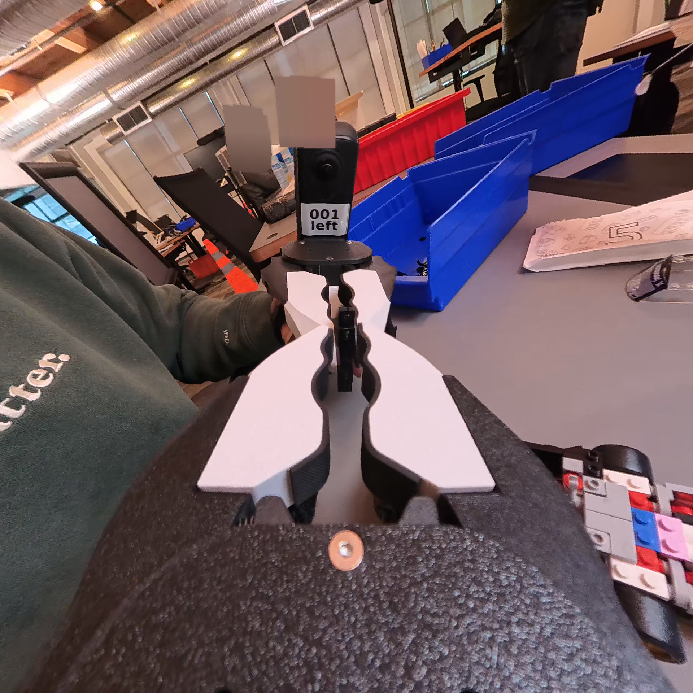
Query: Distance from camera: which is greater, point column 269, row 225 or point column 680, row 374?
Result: point column 269, row 225
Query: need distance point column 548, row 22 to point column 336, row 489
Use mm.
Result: 2461
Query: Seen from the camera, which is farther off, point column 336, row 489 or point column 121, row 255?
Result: point column 121, row 255
